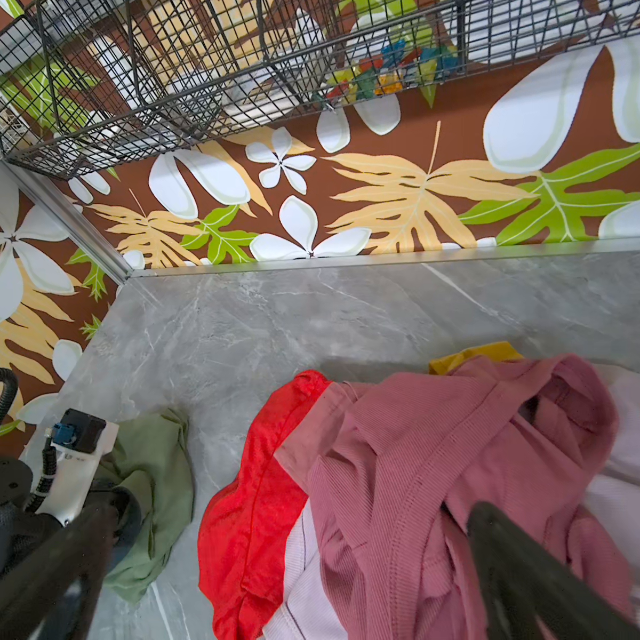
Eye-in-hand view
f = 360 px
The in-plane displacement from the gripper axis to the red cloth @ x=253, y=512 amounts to 28 millimetres left and 217 millimetres down.
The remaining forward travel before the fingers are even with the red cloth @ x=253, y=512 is 164 millimetres.
